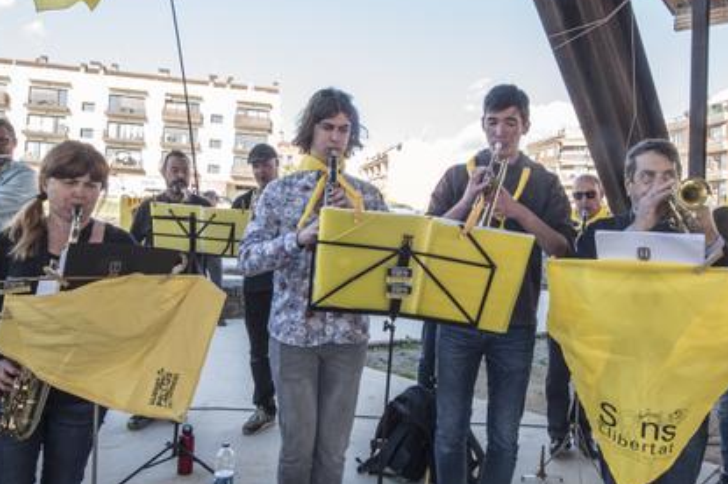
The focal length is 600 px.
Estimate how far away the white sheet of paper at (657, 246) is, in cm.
208.2
